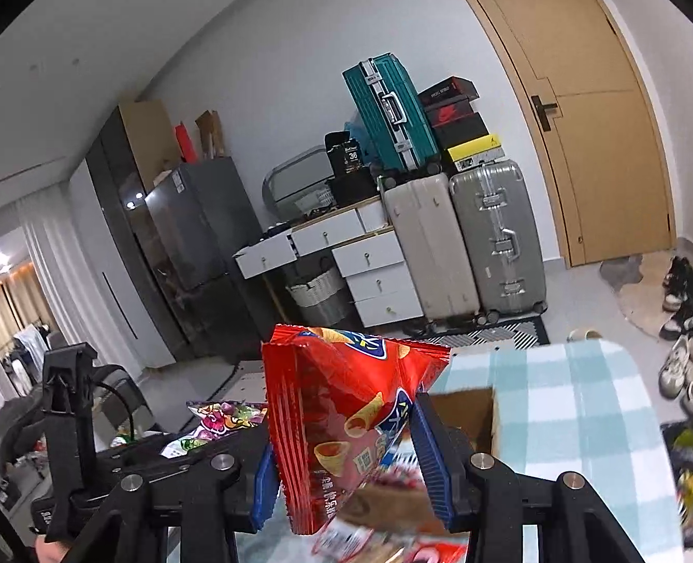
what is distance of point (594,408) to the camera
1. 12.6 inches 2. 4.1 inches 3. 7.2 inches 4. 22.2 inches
1.
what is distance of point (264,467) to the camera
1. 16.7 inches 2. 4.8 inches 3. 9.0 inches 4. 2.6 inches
4.
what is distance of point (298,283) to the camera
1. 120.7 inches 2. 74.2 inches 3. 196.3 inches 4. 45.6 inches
2.
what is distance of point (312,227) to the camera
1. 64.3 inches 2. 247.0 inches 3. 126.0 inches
1.
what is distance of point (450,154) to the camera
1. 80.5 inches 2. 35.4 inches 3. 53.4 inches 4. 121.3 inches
3.
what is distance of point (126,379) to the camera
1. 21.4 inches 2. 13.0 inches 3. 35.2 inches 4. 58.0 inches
4.
